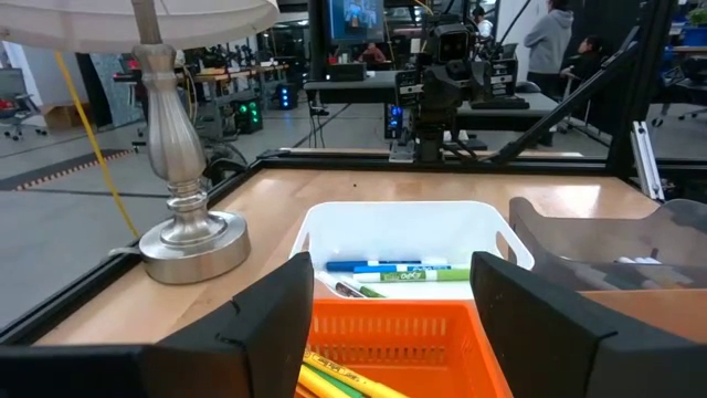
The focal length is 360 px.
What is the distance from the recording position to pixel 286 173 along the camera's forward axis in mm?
756

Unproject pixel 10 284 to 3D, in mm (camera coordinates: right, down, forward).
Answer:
(-1868, 444, 1913)

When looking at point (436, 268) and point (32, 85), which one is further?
point (32, 85)

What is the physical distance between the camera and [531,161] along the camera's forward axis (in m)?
0.728

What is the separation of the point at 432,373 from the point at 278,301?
0.244 meters

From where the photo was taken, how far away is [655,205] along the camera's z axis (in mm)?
558

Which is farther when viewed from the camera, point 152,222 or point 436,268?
point 152,222

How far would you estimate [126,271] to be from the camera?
1.386ft

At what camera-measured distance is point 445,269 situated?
1.272ft

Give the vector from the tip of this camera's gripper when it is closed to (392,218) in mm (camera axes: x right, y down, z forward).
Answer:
(30, -2, 286)

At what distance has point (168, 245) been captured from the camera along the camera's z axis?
1.331ft

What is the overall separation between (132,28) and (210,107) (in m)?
4.992

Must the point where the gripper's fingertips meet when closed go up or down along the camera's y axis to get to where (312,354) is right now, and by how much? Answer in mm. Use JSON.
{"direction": "down", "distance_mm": 95}

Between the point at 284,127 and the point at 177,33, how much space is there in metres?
4.908

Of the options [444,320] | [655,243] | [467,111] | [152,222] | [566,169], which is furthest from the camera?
[152,222]

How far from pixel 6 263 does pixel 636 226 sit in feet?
9.735

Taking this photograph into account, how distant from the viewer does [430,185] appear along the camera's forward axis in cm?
66.9

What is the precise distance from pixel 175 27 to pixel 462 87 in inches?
15.40

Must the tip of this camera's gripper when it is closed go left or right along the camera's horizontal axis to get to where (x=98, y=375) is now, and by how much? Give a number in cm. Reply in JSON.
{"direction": "left", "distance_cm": 3.6}

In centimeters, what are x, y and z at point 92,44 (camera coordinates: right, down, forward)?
(-28.7, -17.1, 38.4)

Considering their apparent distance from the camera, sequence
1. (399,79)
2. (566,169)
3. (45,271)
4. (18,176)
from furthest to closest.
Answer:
(18,176) → (45,271) → (566,169) → (399,79)

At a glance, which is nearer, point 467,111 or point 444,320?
point 444,320

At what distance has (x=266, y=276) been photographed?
8.8 cm

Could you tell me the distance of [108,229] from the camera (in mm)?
2491

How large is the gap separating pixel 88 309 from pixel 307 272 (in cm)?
38.6

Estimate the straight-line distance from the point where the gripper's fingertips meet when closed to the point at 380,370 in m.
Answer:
0.205

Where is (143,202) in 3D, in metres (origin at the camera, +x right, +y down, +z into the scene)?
(-1.764, 0.003, 2.936)
